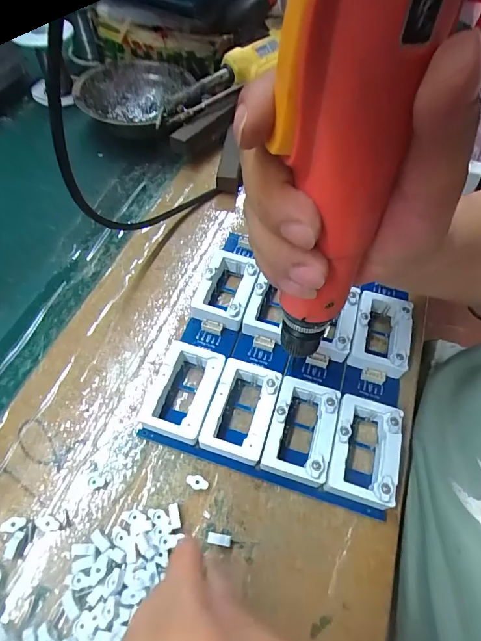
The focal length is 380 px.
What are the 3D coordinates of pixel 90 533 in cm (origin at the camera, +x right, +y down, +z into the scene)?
(-8.6, 12.3, 21.7)

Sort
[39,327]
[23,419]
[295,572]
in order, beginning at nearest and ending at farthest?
[295,572] → [23,419] → [39,327]

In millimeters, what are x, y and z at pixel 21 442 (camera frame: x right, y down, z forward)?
(-140, 78, 242)

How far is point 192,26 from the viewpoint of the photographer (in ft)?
1.32

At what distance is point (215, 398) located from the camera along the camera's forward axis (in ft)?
0.82

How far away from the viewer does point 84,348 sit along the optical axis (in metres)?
0.28

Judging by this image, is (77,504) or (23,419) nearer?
(77,504)

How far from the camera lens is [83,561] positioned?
0.21 metres

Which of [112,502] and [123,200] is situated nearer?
[112,502]

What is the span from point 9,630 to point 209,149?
1.387 feet

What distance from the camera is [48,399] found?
25.7 centimetres

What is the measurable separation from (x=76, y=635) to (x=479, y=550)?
0.21m

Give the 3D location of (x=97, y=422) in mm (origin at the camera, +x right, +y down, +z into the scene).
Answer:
(-96, 68, 251)

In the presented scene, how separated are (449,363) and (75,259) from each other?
0.33 metres

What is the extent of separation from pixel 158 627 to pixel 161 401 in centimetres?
12.5

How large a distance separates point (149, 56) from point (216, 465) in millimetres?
447

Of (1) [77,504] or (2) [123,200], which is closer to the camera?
(1) [77,504]

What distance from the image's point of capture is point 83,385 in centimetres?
26.3

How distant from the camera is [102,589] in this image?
0.20 meters

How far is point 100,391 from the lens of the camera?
263 mm

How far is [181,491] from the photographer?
0.23 meters

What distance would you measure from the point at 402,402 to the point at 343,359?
0.05m

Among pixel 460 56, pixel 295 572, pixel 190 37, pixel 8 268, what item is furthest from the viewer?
pixel 190 37
